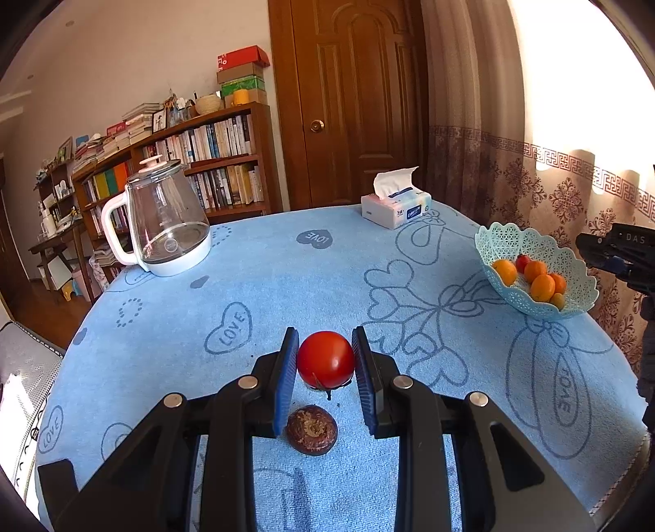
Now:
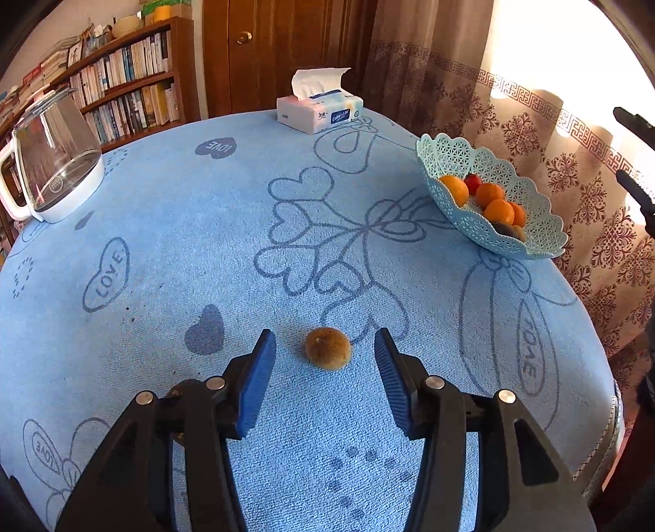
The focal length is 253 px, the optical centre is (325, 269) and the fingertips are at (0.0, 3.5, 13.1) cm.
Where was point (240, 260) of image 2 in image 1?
[347, 330]
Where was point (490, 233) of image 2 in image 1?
[529, 302]
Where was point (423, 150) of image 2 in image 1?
[480, 241]
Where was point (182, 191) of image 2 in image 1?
[293, 273]
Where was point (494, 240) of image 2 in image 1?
[533, 307]
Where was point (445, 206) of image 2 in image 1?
[497, 286]
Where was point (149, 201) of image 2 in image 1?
[264, 276]
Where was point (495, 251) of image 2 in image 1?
[536, 316]
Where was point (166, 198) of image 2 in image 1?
[279, 276]
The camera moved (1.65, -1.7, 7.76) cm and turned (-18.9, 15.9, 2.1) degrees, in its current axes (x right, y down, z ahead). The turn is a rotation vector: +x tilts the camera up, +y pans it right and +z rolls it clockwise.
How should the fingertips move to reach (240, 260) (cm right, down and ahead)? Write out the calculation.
Match in image 1: (347, 330)
Lens distortion: too large to triangulate
Estimated depth ≈ 19.5 cm
Right of the camera ≈ -6.8 cm
Down from the camera ≈ -0.8 cm
From the fingertips = (right, down, depth) - fingertips = (-6.8, -0.8, 19.5) - (0.0, 3.5, 13.1) = (-6.8, -4.3, 6.4) cm
Between the fingers? no
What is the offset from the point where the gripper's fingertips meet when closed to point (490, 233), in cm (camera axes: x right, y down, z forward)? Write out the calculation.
Match in image 1: (529, 302)
Lens distortion: too large to triangulate
Estimated depth ≈ 17.6 cm
Right of the camera ≈ 13.7 cm
Down from the camera ≈ -3.0 cm
From the fingertips = (right, down, depth) - fingertips = (13.7, -3.0, 17.6) - (0.0, 3.5, 13.1) = (13.7, -6.5, 4.5) cm
Between the fingers? no
